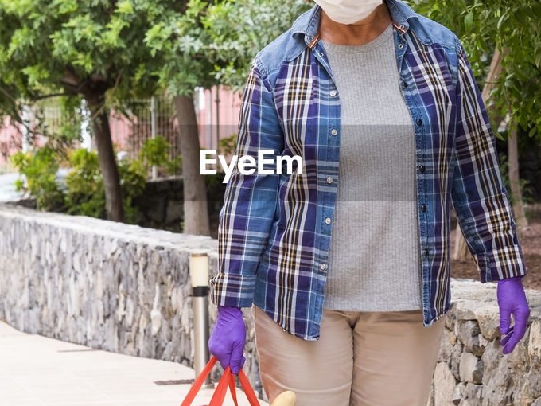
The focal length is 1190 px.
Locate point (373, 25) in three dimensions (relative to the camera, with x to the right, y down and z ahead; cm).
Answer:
(27, -46, 309)

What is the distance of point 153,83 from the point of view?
15.1m

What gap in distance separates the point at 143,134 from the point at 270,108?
17261 mm

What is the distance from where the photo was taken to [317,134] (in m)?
2.90

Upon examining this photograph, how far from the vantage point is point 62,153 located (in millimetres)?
18331

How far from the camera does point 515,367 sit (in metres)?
4.82

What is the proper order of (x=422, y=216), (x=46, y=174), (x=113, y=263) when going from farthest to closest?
(x=46, y=174)
(x=113, y=263)
(x=422, y=216)

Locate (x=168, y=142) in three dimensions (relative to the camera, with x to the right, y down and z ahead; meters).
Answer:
(-1.69, -0.99, 19.69)

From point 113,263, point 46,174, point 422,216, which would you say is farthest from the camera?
point 46,174

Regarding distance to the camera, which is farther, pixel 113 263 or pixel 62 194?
pixel 62 194

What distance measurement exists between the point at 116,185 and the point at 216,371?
882 centimetres

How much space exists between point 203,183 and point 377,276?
12403 millimetres

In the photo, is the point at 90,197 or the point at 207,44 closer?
the point at 207,44

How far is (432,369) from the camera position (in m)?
3.09

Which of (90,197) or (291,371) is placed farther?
(90,197)

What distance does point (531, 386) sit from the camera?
469 cm

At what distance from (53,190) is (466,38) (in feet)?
43.9

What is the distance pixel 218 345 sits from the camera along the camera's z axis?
114 inches

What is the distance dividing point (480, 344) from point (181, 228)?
12.7m

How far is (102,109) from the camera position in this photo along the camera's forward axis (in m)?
15.4

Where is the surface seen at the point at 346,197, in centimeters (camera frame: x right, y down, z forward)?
(19, -1, 295)

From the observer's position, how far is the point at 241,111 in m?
3.10

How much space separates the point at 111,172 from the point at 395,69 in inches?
546
